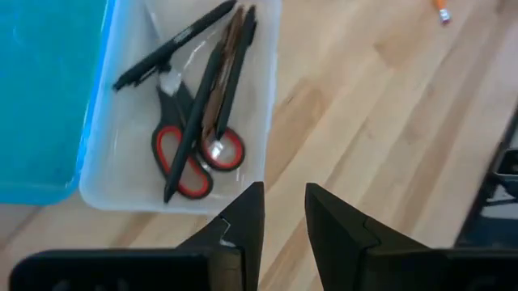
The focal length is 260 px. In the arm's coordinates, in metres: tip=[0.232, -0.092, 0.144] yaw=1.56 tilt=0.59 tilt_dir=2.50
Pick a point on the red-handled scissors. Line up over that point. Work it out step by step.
Red-handled scissors: at (222, 156)
Going straight down, the gripper lands at: (214, 186)
Offset right in the image ≈ 0.007 m
Offset up in the image ≈ 0.029 m
Image right, in the arm's axes = (cos(yaw), sin(yaw)) = (cos(1.56), sin(1.56)) = (0.011, 1.000)
Image up, in the arm's axes = (-sin(yaw), cos(yaw)) = (-1.000, 0.011)
Move = offset right × image right + offset up × image up = 0.007 × (0.011, 1.000) + 0.029 × (-1.000, 0.011) = (-0.029, 0.007) m
Goal = tip + move = (0.232, -0.092) + (-0.029, 0.007) = (0.203, -0.085) m
Length of the move = √((-0.029)² + 0.007²) = 0.030 m
Lined up before the move (within 0.02 m)? 0.030 ≥ 0.02, so no
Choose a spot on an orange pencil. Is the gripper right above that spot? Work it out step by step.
Orange pencil: at (447, 14)
Going straight down, the gripper lands at: (214, 186)
Offset right in the image ≈ 0.314 m
Offset up in the image ≈ 0.231 m
Image right, in the arm's axes = (cos(yaw), sin(yaw)) = (cos(1.56), sin(1.56)) = (0.011, 1.000)
Image up, in the arm's axes = (-sin(yaw), cos(yaw)) = (-1.000, 0.011)
Move = offset right × image right + offset up × image up = 0.314 × (0.011, 1.000) + 0.231 × (-1.000, 0.011) = (-0.228, 0.317) m
Goal = tip + move = (0.232, -0.092) + (-0.228, 0.317) = (0.004, 0.225) m
Length of the move = √((-0.228)² + 0.317²) = 0.390 m
Lined up (within 0.02 m)? 0.390 ≥ 0.02, so no
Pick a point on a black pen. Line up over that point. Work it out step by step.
Black pen: at (155, 61)
Going straight down, the gripper lands at: (214, 186)
Offset right in the image ≈ -0.056 m
Offset up in the image ≈ 0.109 m
Image right, in the arm's axes = (cos(yaw), sin(yaw)) = (cos(1.56), sin(1.56)) = (0.011, 1.000)
Image up, in the arm's axes = (-sin(yaw), cos(yaw)) = (-1.000, 0.011)
Move = offset right × image right + offset up × image up = -0.056 × (0.011, 1.000) + 0.109 × (-1.000, 0.011) = (-0.110, -0.055) m
Goal = tip + move = (0.232, -0.092) + (-0.110, -0.055) = (0.122, -0.147) m
Length of the move = √((-0.110)² + (-0.055)²) = 0.123 m
Lined up before the move (within 0.02 m)? 0.123 ≥ 0.02, so no
